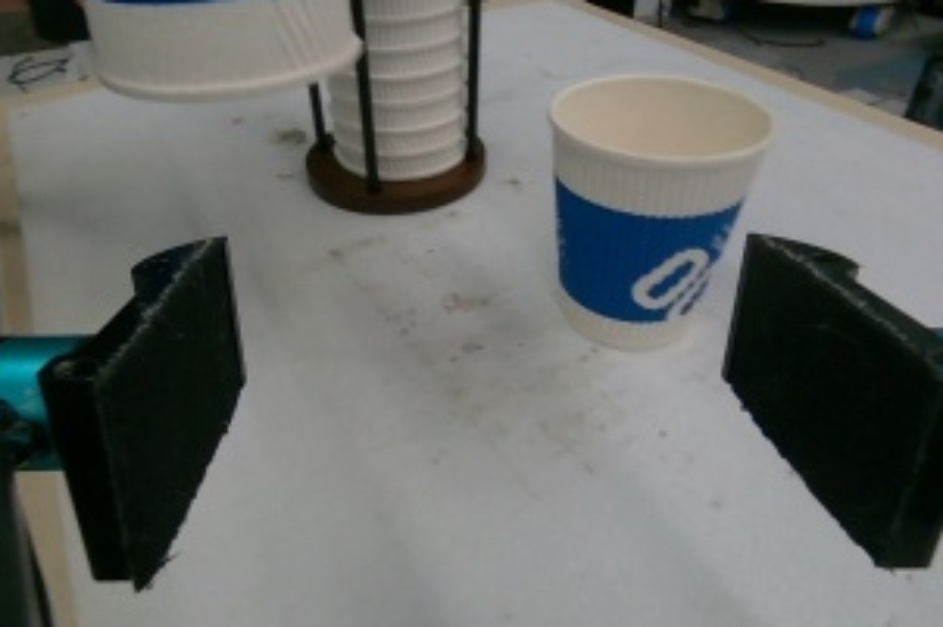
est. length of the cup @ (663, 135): 11.0 centimetres.
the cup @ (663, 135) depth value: 28.3 centimetres.
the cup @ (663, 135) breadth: 6.4 centimetres.
